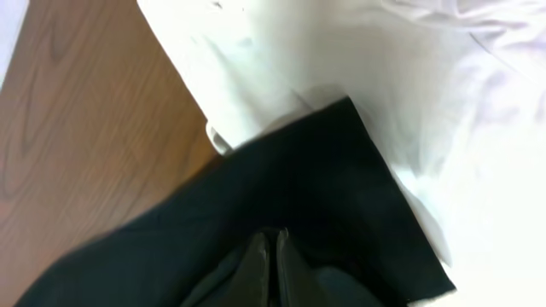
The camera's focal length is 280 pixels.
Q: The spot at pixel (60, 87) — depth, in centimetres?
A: The depth is 31.6 cm.
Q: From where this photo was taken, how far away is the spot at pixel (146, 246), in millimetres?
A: 261 mm.
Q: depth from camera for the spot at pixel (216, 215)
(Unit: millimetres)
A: 217 mm.
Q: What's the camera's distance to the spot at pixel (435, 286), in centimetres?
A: The depth is 13.8 cm.
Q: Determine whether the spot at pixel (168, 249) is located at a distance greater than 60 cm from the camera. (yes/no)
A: No
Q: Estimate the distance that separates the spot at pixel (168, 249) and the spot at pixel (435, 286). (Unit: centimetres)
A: About 20.7 cm.
